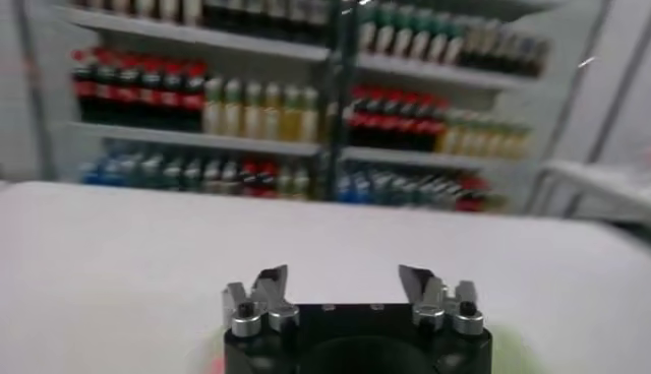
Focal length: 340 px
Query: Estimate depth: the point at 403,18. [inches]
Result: Depth: 50.4 in.
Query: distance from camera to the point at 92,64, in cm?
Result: It's about 115.5 cm away.
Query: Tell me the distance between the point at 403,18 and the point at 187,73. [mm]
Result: Just about 836 mm.
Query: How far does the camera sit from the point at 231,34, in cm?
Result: Close to 116.7 cm.
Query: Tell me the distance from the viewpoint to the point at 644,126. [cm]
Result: The depth is 232.3 cm.
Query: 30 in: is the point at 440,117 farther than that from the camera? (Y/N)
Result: Y
